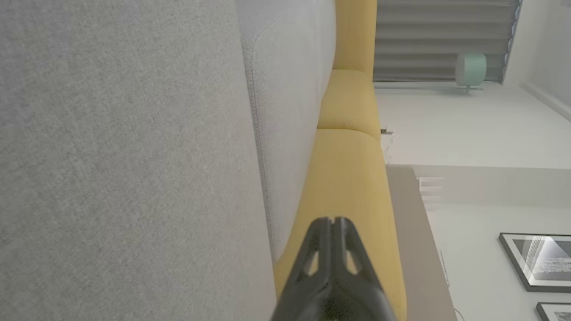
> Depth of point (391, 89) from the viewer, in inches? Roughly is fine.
143
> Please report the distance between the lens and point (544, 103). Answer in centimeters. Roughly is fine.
307
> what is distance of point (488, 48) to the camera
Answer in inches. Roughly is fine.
142
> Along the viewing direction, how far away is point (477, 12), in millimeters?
3494
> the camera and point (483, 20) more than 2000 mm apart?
Yes
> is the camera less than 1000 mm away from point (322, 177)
No
